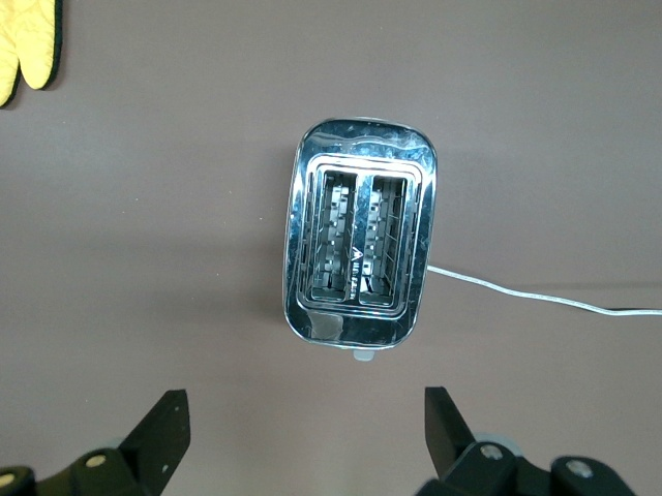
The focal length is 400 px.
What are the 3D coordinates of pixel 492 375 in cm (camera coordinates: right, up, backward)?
(25.4, -20.1, -63.3)

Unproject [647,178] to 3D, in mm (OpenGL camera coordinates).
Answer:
(465, 106, -587)

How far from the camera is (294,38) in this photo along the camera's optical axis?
571mm

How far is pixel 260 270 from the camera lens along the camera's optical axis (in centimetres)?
61.8

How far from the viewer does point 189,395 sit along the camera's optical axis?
64.7 centimetres

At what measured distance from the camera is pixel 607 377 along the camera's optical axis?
63.0 centimetres

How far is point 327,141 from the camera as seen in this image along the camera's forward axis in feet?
1.356

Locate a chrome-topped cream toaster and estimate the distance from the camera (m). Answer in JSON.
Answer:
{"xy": [359, 249], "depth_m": 0.430}

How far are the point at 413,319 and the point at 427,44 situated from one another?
0.394 m

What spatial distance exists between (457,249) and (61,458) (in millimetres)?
738

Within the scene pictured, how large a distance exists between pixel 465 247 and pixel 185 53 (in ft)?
1.651

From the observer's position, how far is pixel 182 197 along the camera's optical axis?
1.981ft

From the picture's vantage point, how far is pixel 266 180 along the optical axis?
599 mm

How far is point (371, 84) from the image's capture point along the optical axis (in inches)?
22.73

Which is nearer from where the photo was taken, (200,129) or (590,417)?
(200,129)

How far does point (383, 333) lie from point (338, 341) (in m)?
0.051

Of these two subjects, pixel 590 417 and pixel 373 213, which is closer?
pixel 373 213

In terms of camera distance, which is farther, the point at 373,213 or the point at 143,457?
the point at 373,213
